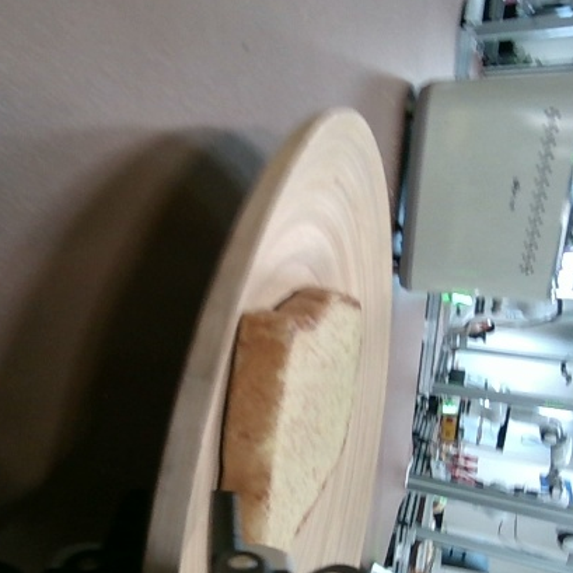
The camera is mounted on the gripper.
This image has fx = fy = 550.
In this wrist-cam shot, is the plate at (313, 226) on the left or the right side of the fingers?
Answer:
Pretty sure it's right.
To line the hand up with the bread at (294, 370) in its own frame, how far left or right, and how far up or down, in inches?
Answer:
You'd move 1.6 in right and 1.9 in up.
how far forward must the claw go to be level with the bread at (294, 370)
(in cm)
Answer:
3.4 cm.
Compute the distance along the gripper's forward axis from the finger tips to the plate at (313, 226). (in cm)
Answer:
Approx. 8.2 cm.
